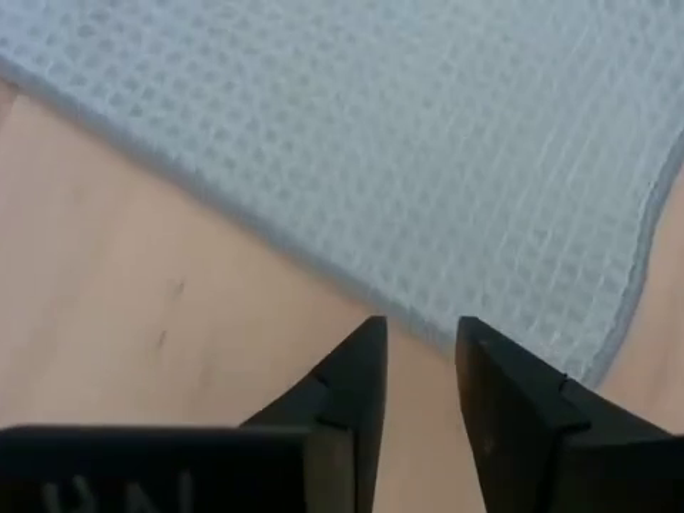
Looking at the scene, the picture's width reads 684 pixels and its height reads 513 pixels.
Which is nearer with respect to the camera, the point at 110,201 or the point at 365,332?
the point at 365,332

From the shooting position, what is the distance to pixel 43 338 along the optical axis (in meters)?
0.15

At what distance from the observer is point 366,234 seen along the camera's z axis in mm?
157

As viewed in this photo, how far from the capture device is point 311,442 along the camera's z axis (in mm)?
36

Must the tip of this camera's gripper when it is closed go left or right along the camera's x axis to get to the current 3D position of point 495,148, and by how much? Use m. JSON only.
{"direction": "right", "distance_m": 0.036}

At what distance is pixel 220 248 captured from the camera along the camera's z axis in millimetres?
155

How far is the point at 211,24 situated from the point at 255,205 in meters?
0.07

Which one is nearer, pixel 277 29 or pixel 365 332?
pixel 365 332

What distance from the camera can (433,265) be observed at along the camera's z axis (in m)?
0.16

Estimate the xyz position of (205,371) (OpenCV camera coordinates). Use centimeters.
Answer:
(-4.3, 3.6, 14.9)

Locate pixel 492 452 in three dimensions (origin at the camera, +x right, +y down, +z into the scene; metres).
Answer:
(0.026, 0.034, 0.078)

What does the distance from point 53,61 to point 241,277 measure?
9.6cm

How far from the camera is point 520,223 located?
158mm

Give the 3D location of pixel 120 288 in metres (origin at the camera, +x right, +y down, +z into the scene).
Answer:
(-0.070, 0.010, 0.153)

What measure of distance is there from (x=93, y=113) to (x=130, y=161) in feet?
0.07

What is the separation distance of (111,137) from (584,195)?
0.17 m

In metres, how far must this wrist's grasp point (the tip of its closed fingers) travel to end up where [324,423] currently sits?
0.05

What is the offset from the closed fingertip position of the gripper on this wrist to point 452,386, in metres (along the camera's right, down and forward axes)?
(0.017, 0.023, 0.042)

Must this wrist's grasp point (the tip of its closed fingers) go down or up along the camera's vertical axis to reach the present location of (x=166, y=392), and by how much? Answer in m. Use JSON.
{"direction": "down", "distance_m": 0.022}

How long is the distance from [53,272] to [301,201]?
0.08m

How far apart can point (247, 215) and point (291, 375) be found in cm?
5.4

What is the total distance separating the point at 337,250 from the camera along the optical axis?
0.511 ft

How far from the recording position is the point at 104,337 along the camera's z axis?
15.0cm

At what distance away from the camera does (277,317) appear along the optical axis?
15.2 cm
